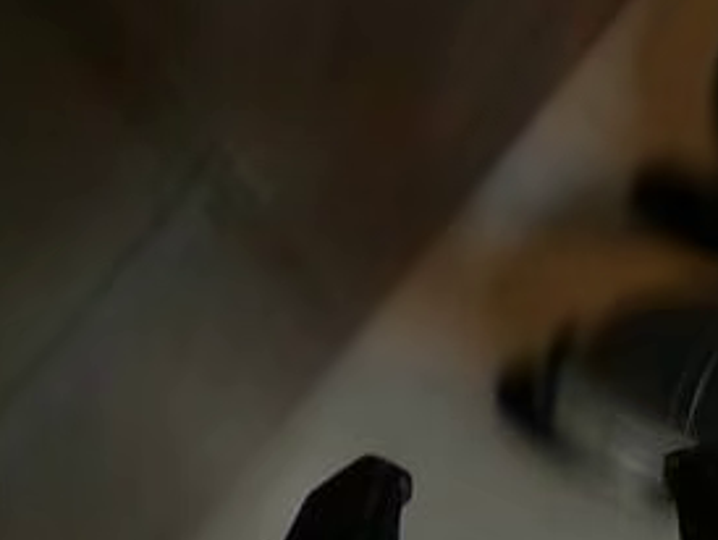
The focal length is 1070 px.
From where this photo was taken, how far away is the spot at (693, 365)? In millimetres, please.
438 millimetres
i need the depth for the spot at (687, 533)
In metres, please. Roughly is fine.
0.09 metres
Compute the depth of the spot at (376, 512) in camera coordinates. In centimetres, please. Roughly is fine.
10 centimetres
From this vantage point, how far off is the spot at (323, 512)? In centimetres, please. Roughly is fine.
10 centimetres
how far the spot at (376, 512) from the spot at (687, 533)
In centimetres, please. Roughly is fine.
3 centimetres
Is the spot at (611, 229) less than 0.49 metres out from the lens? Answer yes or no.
No
